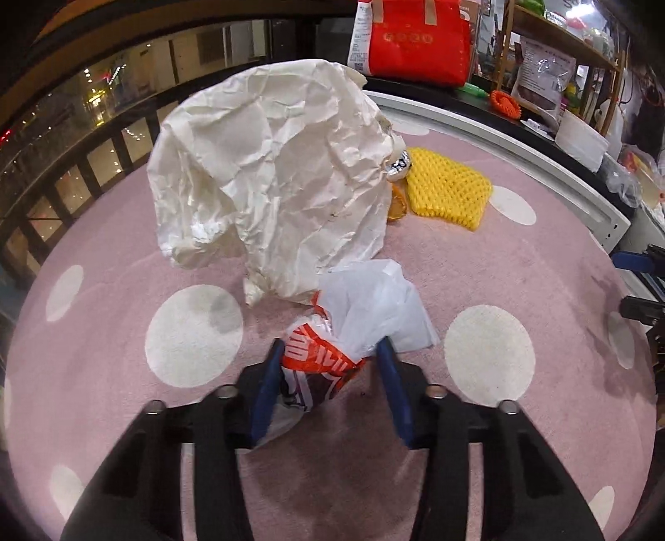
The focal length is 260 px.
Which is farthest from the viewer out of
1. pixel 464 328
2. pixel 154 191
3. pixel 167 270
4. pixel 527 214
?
pixel 527 214

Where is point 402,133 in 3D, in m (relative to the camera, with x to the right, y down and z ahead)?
(0.097, -0.207, 0.312)

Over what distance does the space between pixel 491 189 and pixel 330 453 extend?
0.262 meters

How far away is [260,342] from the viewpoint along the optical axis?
0.439ft

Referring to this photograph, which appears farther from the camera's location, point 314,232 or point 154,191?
point 314,232

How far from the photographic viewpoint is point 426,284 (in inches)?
6.28

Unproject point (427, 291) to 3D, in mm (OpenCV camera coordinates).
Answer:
(60, 8, 156)

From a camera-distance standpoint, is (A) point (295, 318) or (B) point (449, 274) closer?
(A) point (295, 318)

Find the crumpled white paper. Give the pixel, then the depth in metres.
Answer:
(269,175), 0.082 metres

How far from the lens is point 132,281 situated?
155 millimetres

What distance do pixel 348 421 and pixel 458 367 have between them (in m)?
0.068

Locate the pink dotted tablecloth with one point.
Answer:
(474, 478)

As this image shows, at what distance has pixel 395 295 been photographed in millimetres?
120

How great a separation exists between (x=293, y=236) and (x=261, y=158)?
4.5 cm

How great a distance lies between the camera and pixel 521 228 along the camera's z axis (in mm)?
201

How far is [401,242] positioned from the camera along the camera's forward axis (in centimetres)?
18.1

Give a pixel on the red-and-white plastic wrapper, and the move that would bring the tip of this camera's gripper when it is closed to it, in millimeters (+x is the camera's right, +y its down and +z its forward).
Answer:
(332, 341), offset (0, -8, -24)

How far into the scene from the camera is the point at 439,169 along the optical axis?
0.211 m

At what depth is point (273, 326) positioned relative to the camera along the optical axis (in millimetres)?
140

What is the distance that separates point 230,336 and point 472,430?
12.8 centimetres
